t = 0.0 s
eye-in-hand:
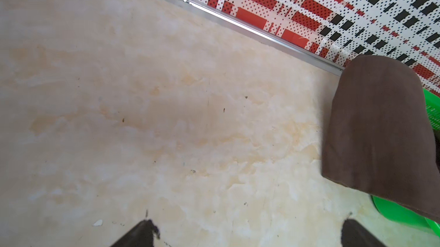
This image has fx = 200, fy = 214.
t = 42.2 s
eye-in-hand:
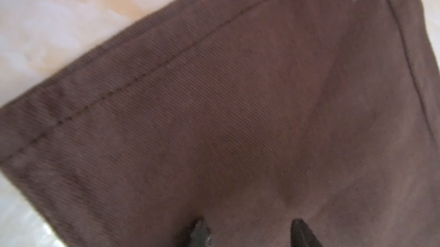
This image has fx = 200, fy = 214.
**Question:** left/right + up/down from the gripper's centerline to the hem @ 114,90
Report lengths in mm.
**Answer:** 55 millimetres to the left, 61 millimetres up

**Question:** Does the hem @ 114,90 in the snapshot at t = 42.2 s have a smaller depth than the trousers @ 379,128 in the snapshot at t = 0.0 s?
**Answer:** Yes

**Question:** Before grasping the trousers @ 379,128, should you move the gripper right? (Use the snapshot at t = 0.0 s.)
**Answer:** Yes

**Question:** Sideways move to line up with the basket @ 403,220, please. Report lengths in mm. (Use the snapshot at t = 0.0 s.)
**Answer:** 256 millimetres to the right

